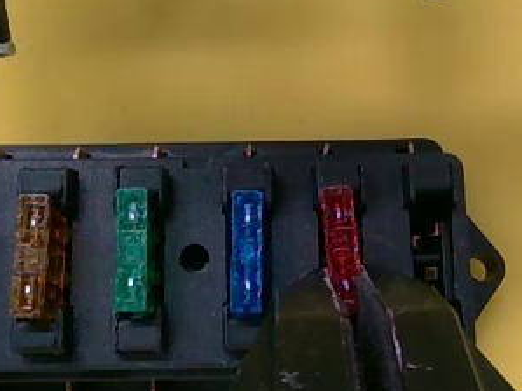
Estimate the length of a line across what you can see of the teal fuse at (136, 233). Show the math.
True span ≈ 2.0 cm
Opposite edges: (135, 315), (137, 187)
Span in the image = √((137 − 135)² + (315 − 187)²) = 128 px
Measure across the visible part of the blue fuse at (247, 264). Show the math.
True span ≈ 2.0 cm
Opposite edges: (247, 191), (247, 318)
Span in the image = 318 − 191 = 127 px
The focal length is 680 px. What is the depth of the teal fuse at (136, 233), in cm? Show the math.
Distance from the camera = focal length × true span ÷ span in the image = 680 × 2.0 ÷ 128 = 10.6 cm
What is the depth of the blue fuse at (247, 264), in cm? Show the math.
Distance from the camera = focal length × true span ÷ span in the image = 680 × 2.0 ÷ 127 = 10.7 cm
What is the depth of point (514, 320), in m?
0.133
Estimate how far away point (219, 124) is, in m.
0.139
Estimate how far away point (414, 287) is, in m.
0.093
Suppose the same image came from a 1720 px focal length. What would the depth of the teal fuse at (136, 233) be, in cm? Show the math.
Distance from the camera = focal length × true span ÷ span in the image = 1720 × 2.0 ÷ 128 = 26.9 cm
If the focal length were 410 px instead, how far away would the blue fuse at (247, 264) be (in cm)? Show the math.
Distance from the camera = focal length × true span ÷ span in the image = 410 × 2.0 ÷ 127 = 6.5 cm
